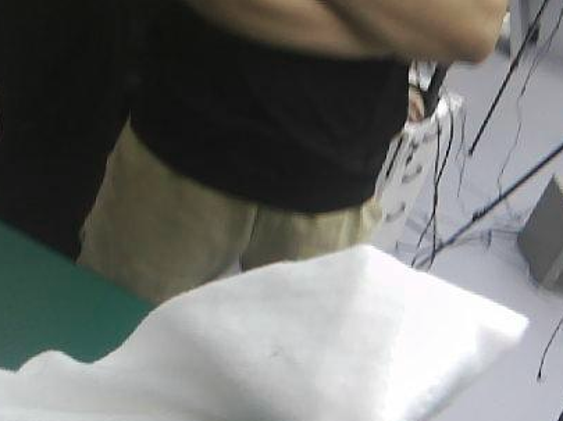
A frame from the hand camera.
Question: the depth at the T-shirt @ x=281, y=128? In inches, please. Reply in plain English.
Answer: In this image, the depth of the T-shirt @ x=281, y=128 is roughly 33.8 in.

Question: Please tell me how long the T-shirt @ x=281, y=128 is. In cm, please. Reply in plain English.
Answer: In the real world, the longest dimension of the T-shirt @ x=281, y=128 is about 33.3 cm.

